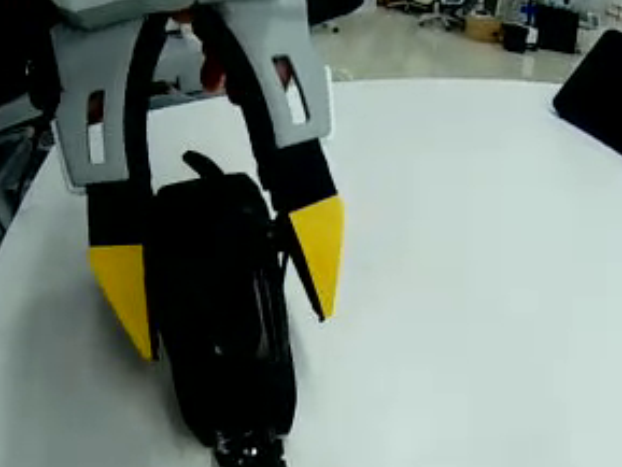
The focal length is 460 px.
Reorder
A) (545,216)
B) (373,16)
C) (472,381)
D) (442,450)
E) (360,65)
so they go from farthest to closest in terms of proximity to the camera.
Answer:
(373,16) → (360,65) → (545,216) → (472,381) → (442,450)

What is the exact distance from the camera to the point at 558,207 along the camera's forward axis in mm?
306

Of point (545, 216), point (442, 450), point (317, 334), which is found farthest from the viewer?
point (545, 216)

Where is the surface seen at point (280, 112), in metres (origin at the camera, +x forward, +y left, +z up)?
(0.160, 0.010, 0.044)

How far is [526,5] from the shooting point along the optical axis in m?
3.82

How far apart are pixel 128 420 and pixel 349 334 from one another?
109 mm

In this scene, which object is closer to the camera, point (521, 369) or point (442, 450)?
point (442, 450)

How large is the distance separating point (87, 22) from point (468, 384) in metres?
0.21

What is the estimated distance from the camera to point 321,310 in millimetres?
176

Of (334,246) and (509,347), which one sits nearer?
(334,246)

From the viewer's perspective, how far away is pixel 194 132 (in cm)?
41.7

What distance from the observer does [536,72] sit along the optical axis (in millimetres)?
3249

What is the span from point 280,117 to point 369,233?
131mm

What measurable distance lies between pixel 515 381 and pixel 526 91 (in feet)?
1.57

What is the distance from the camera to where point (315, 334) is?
8.31 inches

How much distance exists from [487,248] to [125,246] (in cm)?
20.7

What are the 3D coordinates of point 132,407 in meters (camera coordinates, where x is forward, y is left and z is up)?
(0.177, 0.077, -0.074)

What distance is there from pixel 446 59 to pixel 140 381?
3572 millimetres

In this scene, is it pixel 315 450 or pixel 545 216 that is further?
pixel 545 216

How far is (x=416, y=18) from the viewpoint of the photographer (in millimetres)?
4445

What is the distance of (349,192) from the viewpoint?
31.6cm

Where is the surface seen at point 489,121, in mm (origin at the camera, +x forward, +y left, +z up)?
(438, -184, 120)

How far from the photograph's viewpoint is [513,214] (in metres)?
0.30
